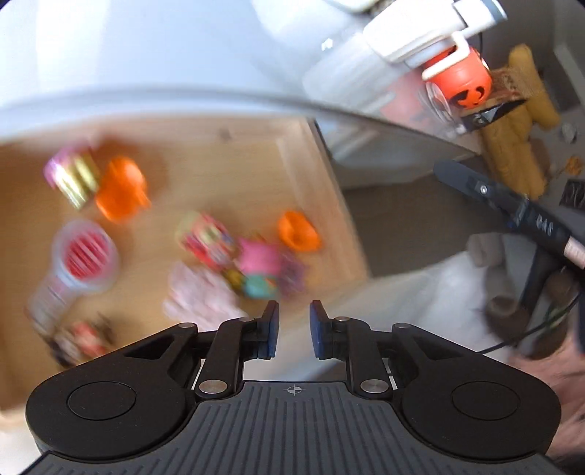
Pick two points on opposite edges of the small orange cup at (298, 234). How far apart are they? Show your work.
Real size ≈ 5.7 cm
Opposite edges: (281, 215), (314, 252)
Size in the image = sqrt((314 - 281)^2 + (252 - 215)^2) = 50 px
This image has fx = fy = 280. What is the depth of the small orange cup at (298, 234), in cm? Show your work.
Distance from the camera = focal length * real size / size in the image = 280 * 5.7 / 50 = 31.9 cm
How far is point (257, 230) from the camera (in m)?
0.300
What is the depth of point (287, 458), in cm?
4.0
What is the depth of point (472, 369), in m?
0.058
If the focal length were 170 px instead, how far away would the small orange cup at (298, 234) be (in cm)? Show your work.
Distance from the camera = focal length * real size / size in the image = 170 * 5.7 / 50 = 19.4 cm
